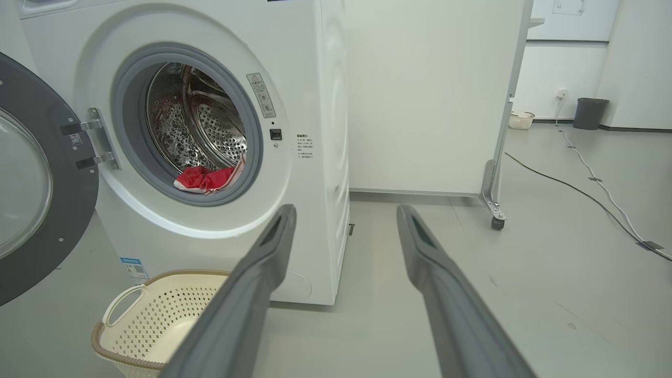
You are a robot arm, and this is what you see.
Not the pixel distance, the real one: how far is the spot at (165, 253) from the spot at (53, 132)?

around 12.8 inches

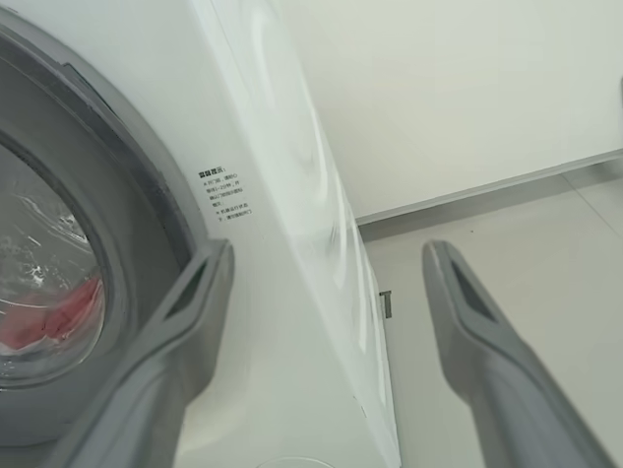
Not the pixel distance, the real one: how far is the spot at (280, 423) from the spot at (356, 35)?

around 25.4 inches

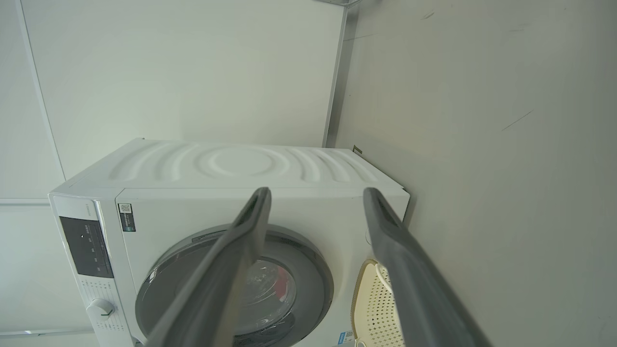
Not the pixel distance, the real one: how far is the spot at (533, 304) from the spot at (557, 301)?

around 1.4 inches

